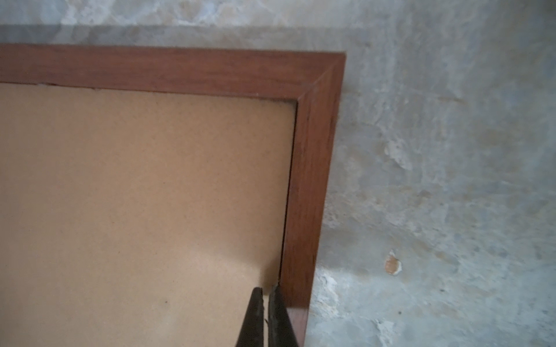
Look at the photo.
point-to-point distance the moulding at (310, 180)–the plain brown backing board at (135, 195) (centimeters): 9.1
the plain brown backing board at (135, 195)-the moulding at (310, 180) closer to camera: moulding
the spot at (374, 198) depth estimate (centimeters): 9.2
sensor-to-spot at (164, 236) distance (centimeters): 10.7
